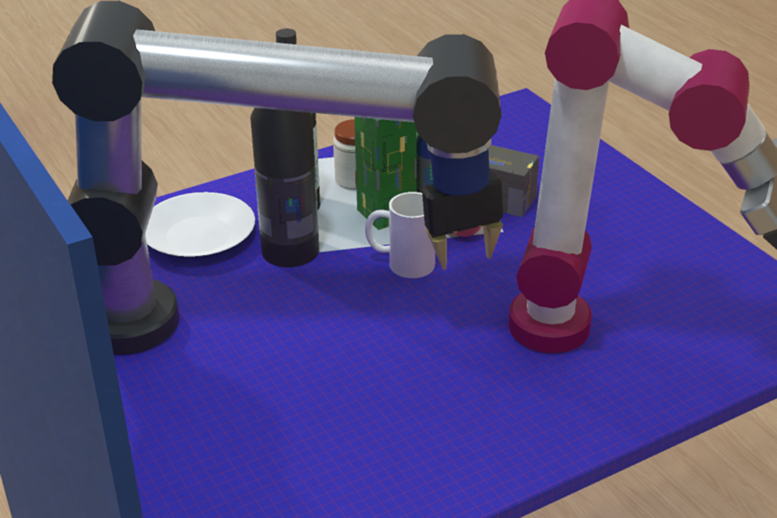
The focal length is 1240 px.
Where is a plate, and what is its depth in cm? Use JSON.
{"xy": [198, 224], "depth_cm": 193.7}
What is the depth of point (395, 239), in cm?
179.7
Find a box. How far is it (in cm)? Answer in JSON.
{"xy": [384, 163], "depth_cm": 186.3}
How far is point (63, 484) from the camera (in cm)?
141.8
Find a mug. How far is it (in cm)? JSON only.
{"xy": [405, 236], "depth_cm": 178.2}
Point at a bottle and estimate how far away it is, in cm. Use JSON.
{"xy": [286, 185], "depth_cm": 176.5}
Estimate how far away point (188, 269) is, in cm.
184.7
